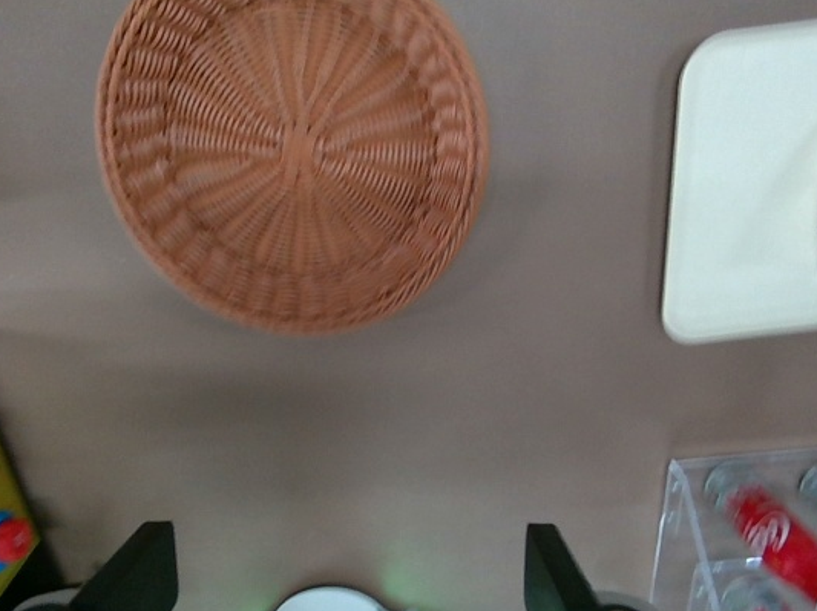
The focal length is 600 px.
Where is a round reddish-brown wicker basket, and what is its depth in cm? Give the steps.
Pixel: (292, 120)
Opposite edges: (100, 150), (488, 150)
Apparent size = 488 − 100 = 388 px
Real size ≈ 28.9 cm
Distance = focal length × real size ÷ apparent size = 600 × 28.9 ÷ 388 = 44.7 cm
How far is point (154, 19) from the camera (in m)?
0.413
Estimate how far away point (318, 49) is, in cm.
45.5
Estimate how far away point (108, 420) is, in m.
0.607
